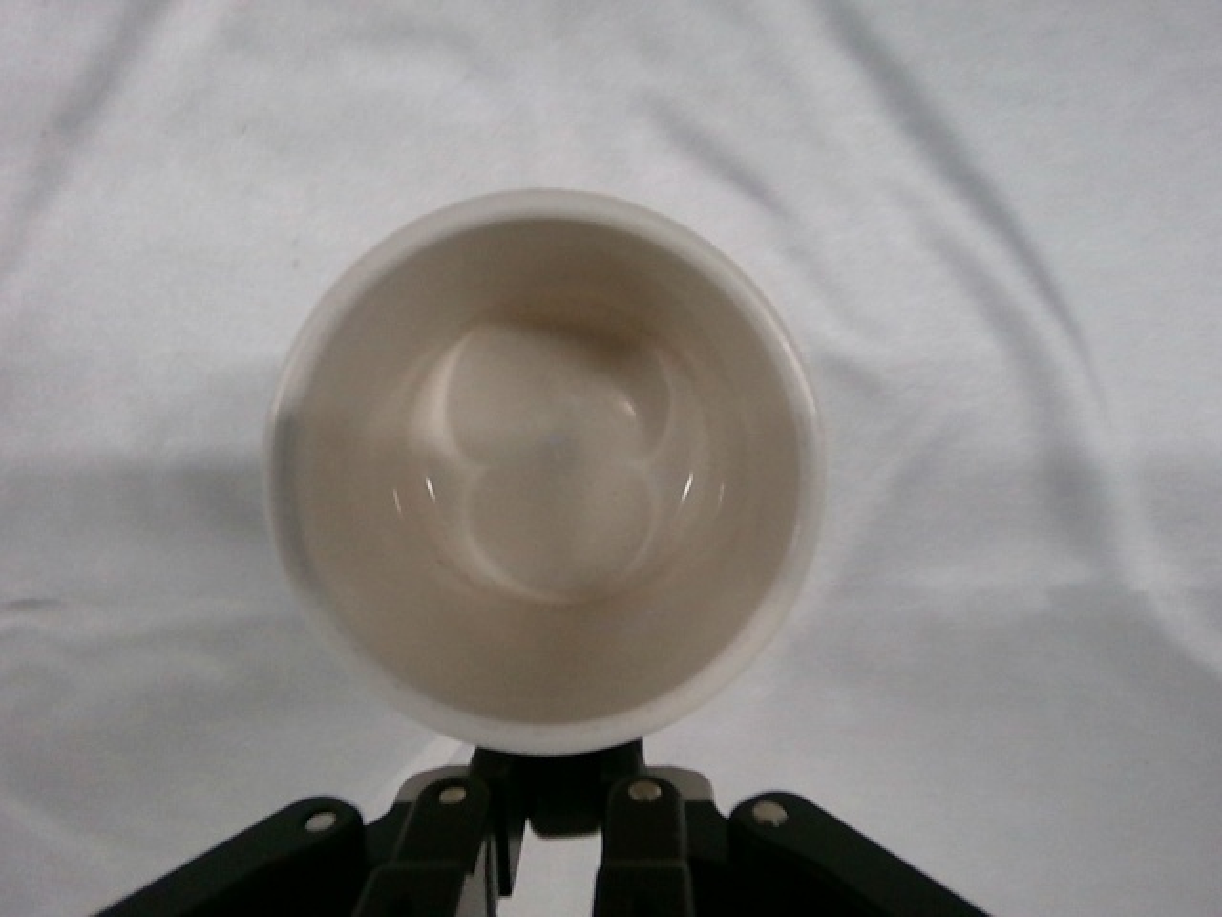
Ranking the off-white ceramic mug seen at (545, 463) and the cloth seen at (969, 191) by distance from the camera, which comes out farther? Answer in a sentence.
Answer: The farther one is the cloth.
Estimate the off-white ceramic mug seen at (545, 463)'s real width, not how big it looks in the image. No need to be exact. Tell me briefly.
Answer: Roughly 10cm.
